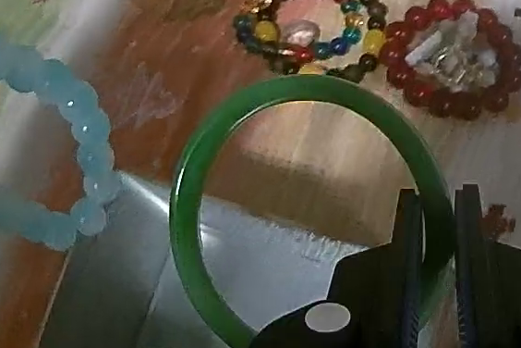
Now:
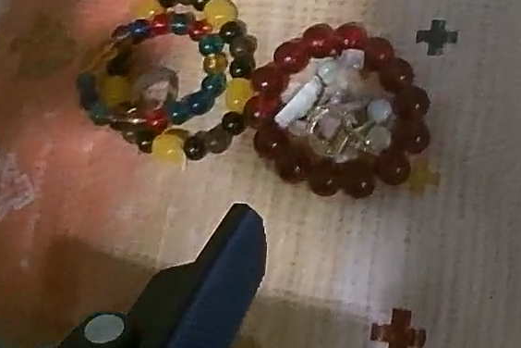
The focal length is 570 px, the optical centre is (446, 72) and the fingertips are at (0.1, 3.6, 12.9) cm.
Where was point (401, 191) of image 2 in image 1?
[500, 117]
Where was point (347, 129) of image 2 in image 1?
[463, 67]
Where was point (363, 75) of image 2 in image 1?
[476, 32]
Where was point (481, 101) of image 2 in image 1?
out of view
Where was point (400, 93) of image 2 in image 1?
[502, 48]
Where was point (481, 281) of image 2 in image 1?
out of view
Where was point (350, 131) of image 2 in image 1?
[465, 69]
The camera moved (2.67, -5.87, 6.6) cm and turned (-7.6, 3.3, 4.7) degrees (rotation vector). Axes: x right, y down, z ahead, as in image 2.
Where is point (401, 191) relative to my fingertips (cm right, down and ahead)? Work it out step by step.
Same point in image 1: (500, 117)
Lens distortion: small
Without the rotation = (500, 117) rotated by (7.6, -3.3, -4.7) degrees = (467, 38)
Disparity in y = 38 − 191 = -153 px
Pixels from centre = 38 − 72 = -34 px
Depth = (focal length × move down − pixels from centre × move ahead) ÷ disparity = (570 × (-5.87) − (-34) × 6.6) ÷ (-153) = (-3345.9 − (-224.4)) ÷ (-153) = -3121.5 ÷ (-153) = 20.4 cm
Right of the camera = (x − centre x) × depth ÷ focal length = (401 − 446) × 20.4 ÷ 570 = -1.6 cm
Down from the camera = (y − centre y) × depth ÷ focal length = (191 − 72) × 20.4 ÷ 570 = 4.3 cm
Offset = (right, down, depth) − fingertips = (-1.6, 4.3, 20.4) − (0.1, 3.6, 12.9) = (-1.7, 0.7, 7.5) cm
Is that point where the fingertips would close? no
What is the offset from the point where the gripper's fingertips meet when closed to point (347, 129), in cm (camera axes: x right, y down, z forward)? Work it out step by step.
Same point in image 1: (463, 67)
Lens distortion: small
Without the rotation = (463, 67) rotated by (7.6, -3.3, -4.7) degrees = (427, -9)
Disparity in y = -9 − 129 = -138 px
Pixels from centre = -9 − 72 = -81 px
Depth = (focal length × move down − pixels from centre × move ahead) ÷ disparity = (570 × (-5.87) − (-81) × 6.6) ÷ (-138) = (-3345.9 − (-534.6)) ÷ (-138) = -2811.3 ÷ (-138) = 20.4 cm
Right of the camera = (x − centre x) × depth ÷ focal length = (347 − 446) × 20.4 ÷ 570 = -3.5 cm
Down from the camera = (y − centre y) × depth ÷ focal length = (129 − 72) × 20.4 ÷ 570 = 2.0 cm
Offset = (right, down, depth) − fingertips = (-3.5, 2.0, 20.4) − (0.1, 3.6, 12.9) = (-3.6, -1.6, 7.5) cm
Is that point where the fingertips would close? no
